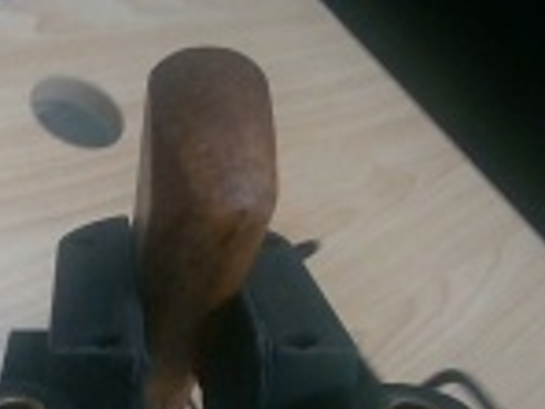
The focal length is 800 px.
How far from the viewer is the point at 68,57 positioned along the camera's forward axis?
1.381 feet

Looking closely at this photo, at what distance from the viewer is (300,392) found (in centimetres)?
7.9

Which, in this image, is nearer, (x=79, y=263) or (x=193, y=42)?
(x=79, y=263)

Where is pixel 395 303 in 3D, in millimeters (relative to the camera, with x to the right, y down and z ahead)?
(60, 52, 430)

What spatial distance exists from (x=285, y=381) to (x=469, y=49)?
1.38 metres

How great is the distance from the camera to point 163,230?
0.08 m

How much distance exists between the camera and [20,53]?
403mm

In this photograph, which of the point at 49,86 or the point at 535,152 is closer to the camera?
the point at 49,86

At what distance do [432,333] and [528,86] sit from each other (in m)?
0.98

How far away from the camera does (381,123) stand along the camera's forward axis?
0.53 m

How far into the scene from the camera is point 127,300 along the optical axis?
8.5 centimetres

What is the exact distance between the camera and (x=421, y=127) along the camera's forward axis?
21.77 inches

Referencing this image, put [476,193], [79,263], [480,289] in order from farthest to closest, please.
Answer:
[476,193] → [480,289] → [79,263]

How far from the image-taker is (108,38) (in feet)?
1.47

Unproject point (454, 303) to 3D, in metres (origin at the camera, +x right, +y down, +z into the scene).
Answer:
(0.093, 0.054, 0.454)

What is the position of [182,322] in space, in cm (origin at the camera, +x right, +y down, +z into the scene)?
(-1.0, 1.3, 9.1)

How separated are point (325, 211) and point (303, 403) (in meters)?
0.37

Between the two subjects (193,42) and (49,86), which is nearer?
(49,86)

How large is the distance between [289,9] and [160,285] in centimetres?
50.1

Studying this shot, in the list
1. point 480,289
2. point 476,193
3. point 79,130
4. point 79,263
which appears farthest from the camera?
point 476,193

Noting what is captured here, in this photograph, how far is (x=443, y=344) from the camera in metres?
0.43

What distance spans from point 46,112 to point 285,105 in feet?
0.52

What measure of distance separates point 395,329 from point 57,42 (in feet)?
0.76
